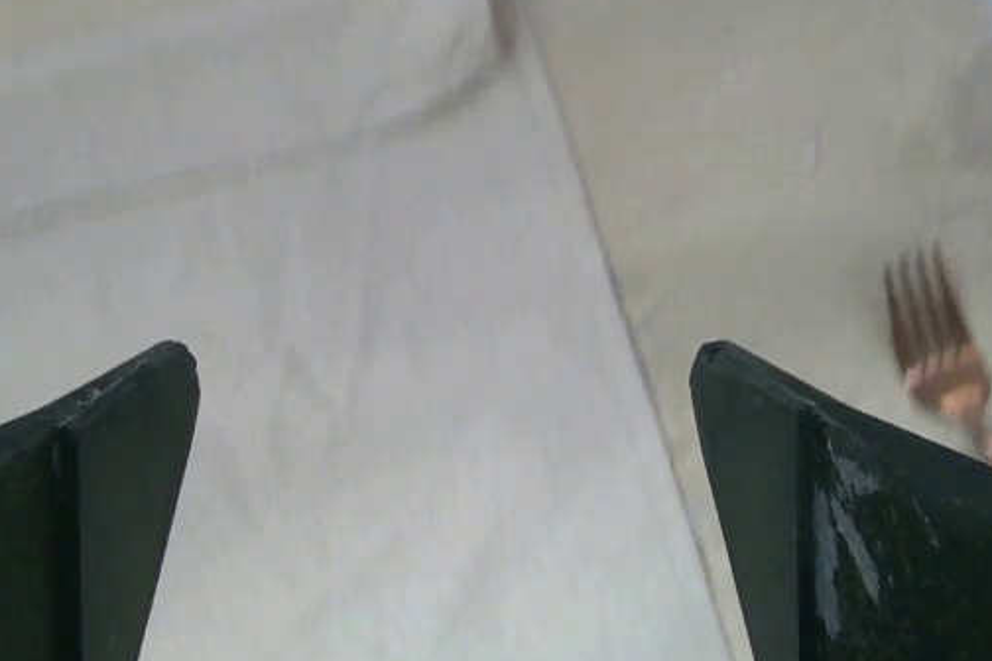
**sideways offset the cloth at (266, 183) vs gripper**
Left: 7.1 cm.

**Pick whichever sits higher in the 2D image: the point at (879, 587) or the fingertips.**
The fingertips.

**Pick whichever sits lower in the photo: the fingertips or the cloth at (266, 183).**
The fingertips.

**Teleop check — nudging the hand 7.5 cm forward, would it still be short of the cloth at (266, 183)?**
Yes.

